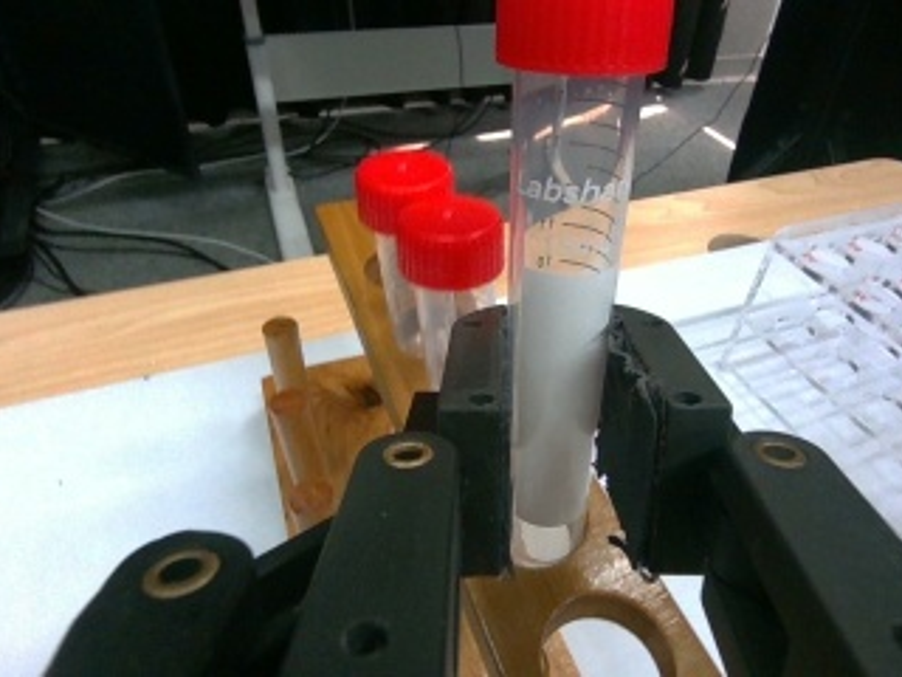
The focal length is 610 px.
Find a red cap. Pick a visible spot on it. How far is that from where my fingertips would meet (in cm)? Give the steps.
Where the fingertips would meet: at (551, 380), depth ≈ 11.4 cm
Red cap: at (559, 35), depth ≈ 6.2 cm
Forward = object depth − fingertip depth = 6.2 − 11.4 = -5.2 cm
Right of the fingertips ≈ -0.3 cm
Down from the fingertips ≈ -3.9 cm
Distance = √(forward² + right² + down²) = √((-5.2)² + (-0.3)² + (-3.9)²) = 6.5 cm
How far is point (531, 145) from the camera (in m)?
0.071
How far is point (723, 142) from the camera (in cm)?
205.5
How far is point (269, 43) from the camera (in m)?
1.377
